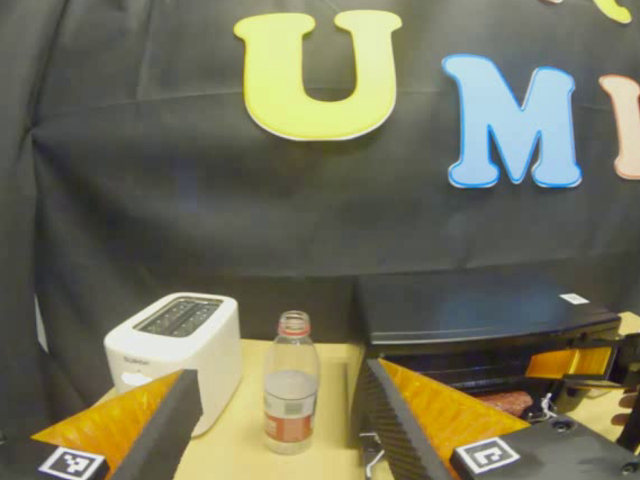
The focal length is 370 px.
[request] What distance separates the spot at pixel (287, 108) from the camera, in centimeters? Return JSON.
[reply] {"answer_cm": 67.3}
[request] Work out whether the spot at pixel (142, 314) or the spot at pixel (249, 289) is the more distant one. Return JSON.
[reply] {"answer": "spot at pixel (249, 289)"}
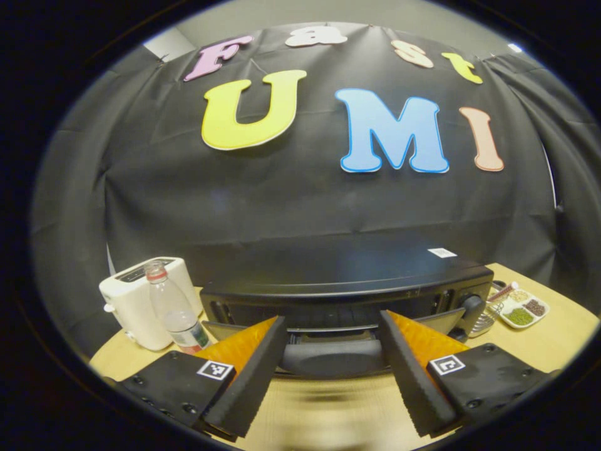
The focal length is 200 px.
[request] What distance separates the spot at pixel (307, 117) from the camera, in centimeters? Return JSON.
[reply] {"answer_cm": 51.1}
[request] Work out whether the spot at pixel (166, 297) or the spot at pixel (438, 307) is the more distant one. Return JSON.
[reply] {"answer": "spot at pixel (166, 297)"}
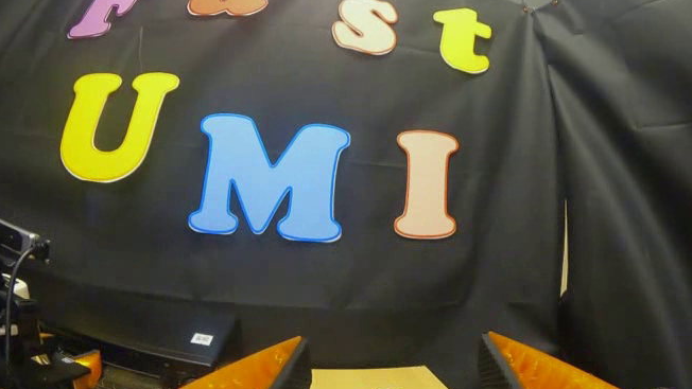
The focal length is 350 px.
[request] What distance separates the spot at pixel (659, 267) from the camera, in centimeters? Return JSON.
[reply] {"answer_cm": 47.0}
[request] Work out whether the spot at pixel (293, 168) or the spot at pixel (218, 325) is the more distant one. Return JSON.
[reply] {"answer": "spot at pixel (293, 168)"}
